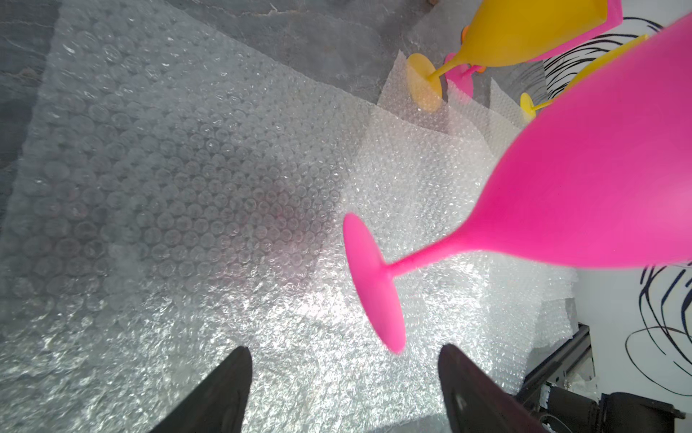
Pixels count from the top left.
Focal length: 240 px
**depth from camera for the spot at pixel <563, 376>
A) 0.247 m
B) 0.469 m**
B

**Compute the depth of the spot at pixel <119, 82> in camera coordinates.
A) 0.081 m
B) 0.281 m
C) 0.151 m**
C

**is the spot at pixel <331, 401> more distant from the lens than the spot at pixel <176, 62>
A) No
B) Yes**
B

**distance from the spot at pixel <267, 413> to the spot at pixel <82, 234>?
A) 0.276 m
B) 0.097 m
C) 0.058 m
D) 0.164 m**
D

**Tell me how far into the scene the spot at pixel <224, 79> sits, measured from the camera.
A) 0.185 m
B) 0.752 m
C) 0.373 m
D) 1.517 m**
A

